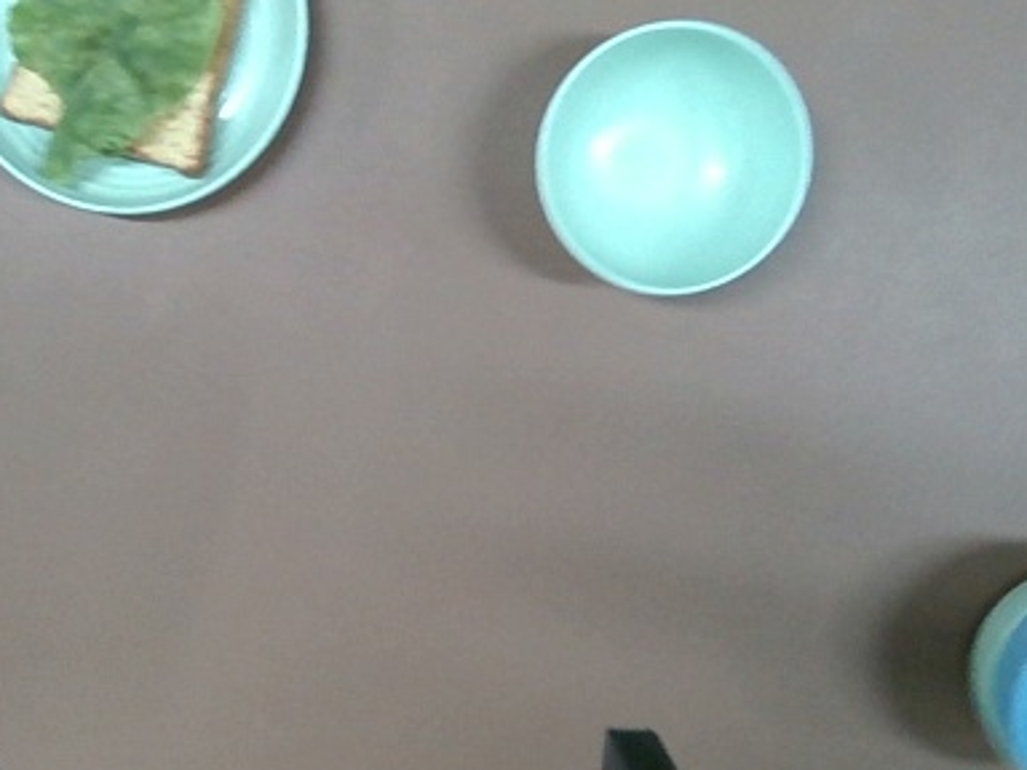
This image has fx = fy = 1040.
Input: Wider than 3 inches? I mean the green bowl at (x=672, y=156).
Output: Yes
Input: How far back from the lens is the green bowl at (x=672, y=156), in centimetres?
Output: 56.1 centimetres
